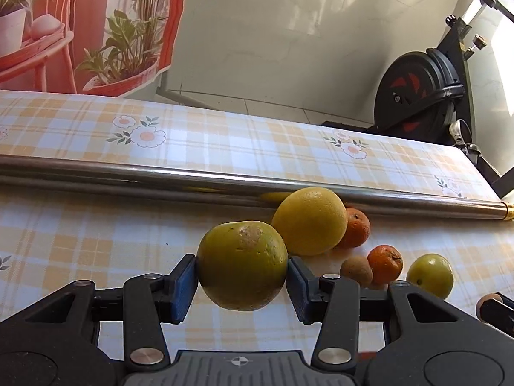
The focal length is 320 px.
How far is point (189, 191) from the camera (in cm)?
26.7
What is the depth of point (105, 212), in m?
0.250
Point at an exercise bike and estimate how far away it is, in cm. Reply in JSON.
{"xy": [422, 101], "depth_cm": 104.3}
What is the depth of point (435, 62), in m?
1.003
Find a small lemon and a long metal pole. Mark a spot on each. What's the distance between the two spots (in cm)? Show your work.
Small lemon: at (311, 220), depth ≈ 24.0 cm
Long metal pole: at (81, 176), depth ≈ 24.5 cm
Difference in the image plane ≈ 19.1 cm
Depth difference = 24.5 - 24.0 = 0.5 cm
Straight-line distance = √(difference in the image plane² + depth difference²) = √(19.1² + 0.5²) = 19.1 cm
